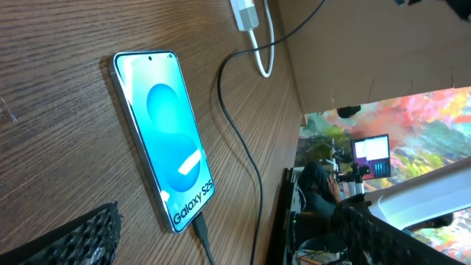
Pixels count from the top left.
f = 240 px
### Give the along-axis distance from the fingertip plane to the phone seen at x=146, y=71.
112mm

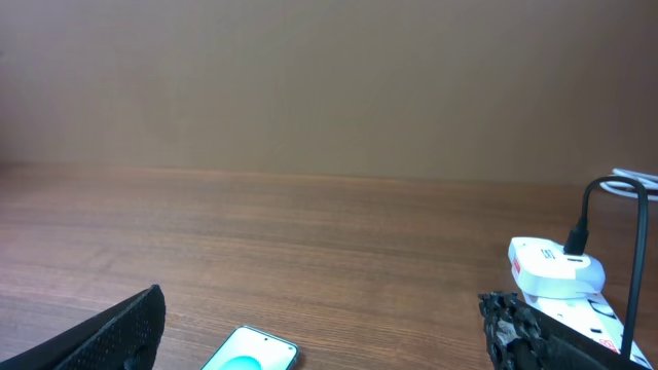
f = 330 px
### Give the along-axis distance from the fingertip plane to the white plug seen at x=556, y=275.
164mm

